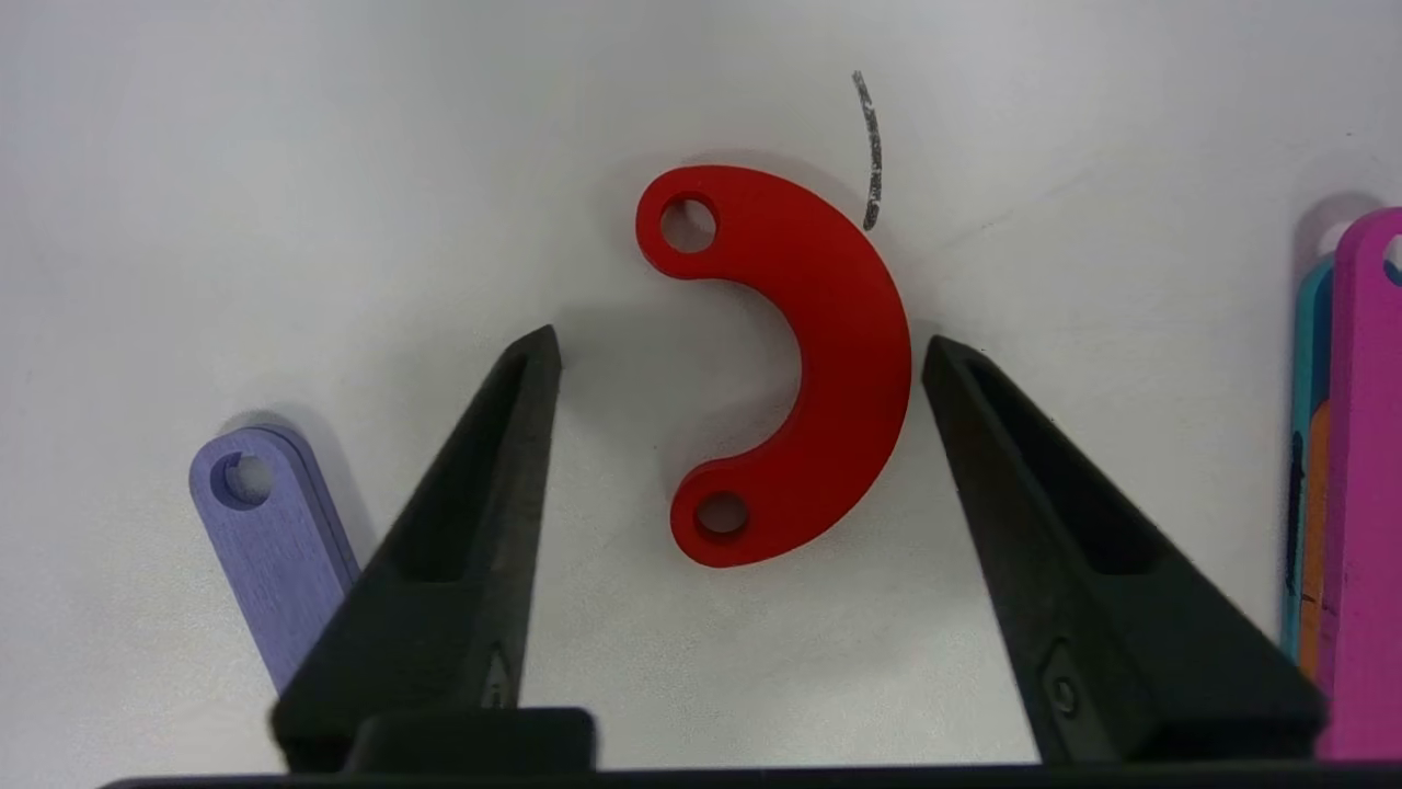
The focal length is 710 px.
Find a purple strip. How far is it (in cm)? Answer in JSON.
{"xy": [274, 547], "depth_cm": 11.9}
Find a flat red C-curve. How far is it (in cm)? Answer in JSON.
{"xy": [834, 362], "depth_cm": 12.0}
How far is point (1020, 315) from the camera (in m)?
0.122
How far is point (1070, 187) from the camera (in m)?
0.118
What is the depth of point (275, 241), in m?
0.115
